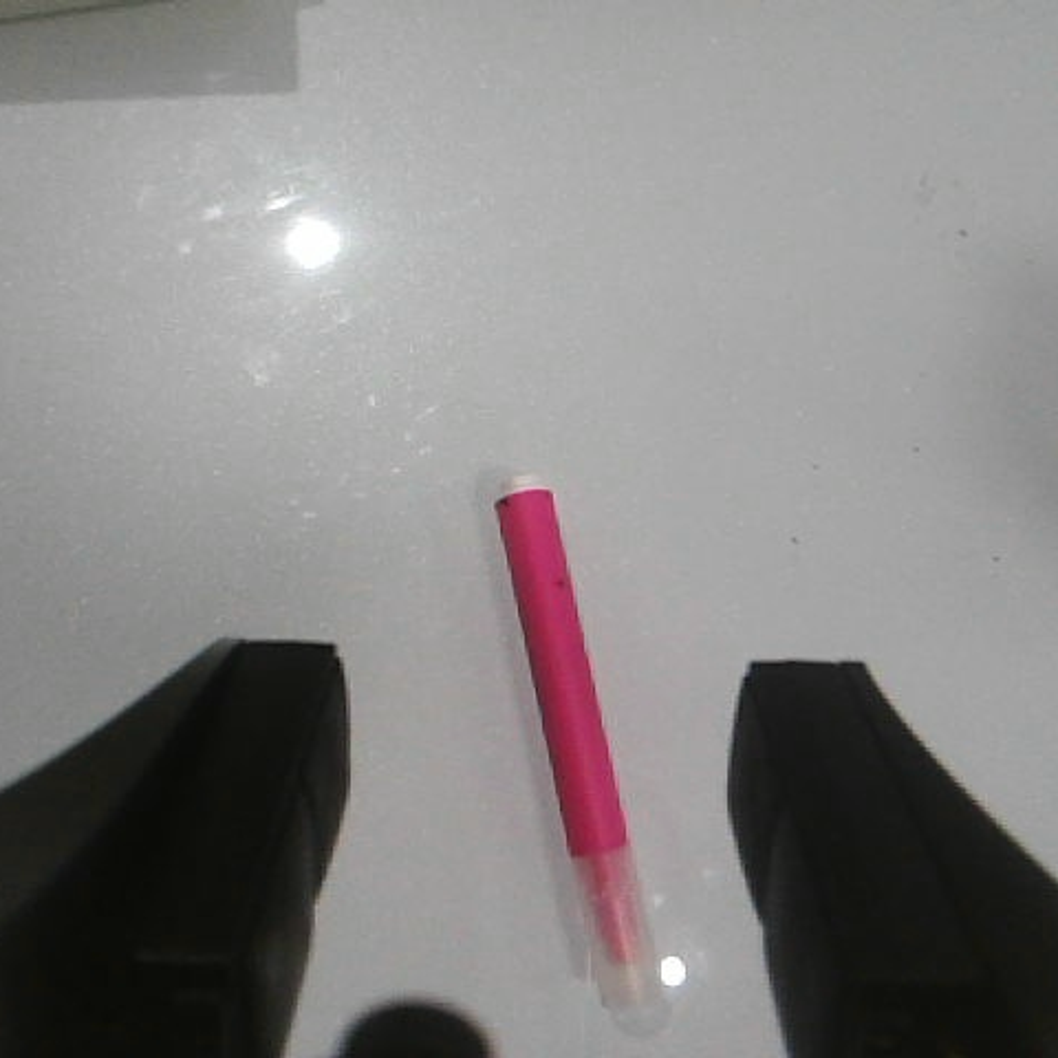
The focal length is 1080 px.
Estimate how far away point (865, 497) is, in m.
0.30
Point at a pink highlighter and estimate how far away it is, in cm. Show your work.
Position in the image: (596, 827)
Opposite edges: (549, 750), (605, 738)
Apparent size = √((605 - 549)² + (750 - 738)²) = 57 px
Real size ≈ 1.5 cm
Depth = focal length · real size / apparent size = 1080 · 1.5 / 57 = 28.4 cm
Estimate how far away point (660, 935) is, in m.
0.28
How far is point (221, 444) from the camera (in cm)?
30.3
